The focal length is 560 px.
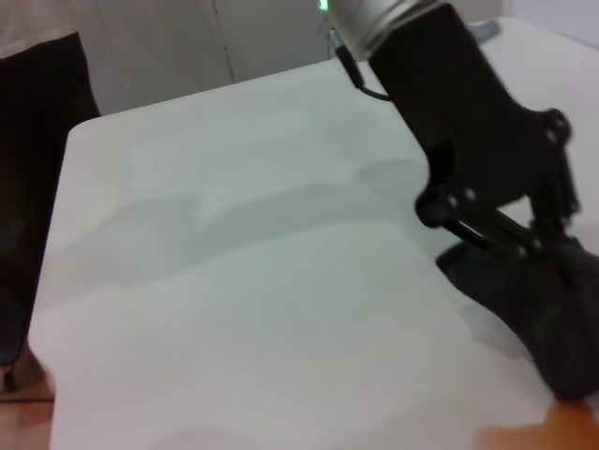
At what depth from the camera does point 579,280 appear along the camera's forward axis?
26.9 cm

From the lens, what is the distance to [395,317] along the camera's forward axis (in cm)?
35.2

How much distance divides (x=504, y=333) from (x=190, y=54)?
172.7 centimetres

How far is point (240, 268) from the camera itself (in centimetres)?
41.6

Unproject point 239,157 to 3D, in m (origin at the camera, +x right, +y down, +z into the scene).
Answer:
(-0.065, -0.067, 0.555)

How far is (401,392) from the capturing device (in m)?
0.307

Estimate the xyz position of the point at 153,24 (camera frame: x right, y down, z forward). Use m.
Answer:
(-0.477, -0.629, 1.784)

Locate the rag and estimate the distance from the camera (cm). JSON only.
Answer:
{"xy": [533, 300], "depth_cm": 28.3}

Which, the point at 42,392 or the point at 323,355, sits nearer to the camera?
the point at 323,355

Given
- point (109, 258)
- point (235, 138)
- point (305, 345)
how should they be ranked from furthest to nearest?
point (235, 138) > point (109, 258) > point (305, 345)

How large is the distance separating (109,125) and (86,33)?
124.2 cm

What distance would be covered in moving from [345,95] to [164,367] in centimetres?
38.6

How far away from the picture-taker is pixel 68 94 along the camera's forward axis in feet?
4.476

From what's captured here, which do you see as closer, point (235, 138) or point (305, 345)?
point (305, 345)

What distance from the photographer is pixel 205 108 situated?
0.669 metres

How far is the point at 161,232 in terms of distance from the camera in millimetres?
471

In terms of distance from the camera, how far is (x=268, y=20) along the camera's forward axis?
1.855m

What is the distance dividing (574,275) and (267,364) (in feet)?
0.573
